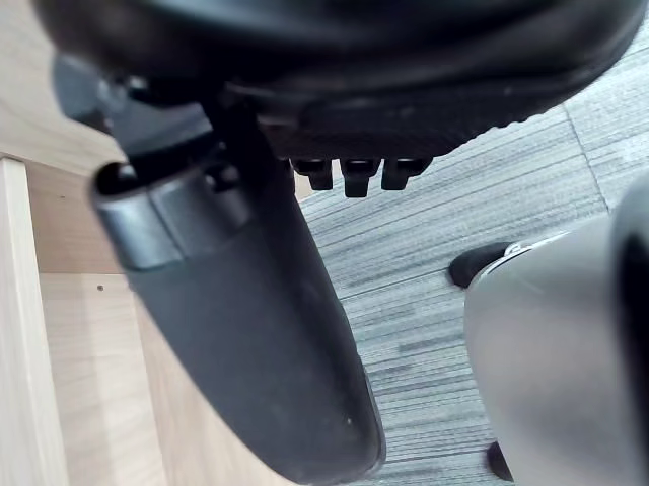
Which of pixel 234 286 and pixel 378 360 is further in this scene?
pixel 378 360

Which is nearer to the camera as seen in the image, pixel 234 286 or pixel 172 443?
pixel 234 286

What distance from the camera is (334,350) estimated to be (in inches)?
2.47

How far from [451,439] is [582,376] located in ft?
1.802

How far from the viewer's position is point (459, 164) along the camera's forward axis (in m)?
0.577

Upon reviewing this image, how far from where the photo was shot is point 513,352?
13.1 cm

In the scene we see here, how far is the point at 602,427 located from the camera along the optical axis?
98mm

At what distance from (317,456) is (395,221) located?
56.6cm

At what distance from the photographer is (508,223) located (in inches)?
21.25

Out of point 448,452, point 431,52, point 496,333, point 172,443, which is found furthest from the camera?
point 172,443

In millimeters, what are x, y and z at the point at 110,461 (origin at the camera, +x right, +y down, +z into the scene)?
(-421, 412, 578)

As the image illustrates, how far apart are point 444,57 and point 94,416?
2.612ft

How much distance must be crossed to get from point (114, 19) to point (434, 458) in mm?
695

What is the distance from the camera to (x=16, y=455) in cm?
24.7

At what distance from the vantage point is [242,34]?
40 mm

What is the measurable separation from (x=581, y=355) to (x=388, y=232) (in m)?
0.511

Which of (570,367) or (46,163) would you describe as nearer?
(570,367)

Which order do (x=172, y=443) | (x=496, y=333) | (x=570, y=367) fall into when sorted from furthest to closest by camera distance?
(x=172, y=443), (x=496, y=333), (x=570, y=367)

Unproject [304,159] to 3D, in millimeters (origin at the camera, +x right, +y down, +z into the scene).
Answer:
(-7, -24, 85)

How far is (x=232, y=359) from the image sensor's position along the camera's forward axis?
5.6 cm

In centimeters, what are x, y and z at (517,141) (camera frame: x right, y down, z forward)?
(33.3, -18.6, 54.5)

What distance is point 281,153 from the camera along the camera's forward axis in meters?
0.071

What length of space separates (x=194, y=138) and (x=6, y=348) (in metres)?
0.353
